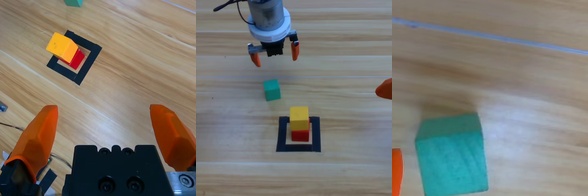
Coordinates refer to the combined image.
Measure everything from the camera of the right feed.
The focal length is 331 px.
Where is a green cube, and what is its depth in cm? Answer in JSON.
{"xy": [453, 156], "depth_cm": 19.7}
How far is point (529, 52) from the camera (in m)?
0.220
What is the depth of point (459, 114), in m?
0.231
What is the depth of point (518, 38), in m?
0.216
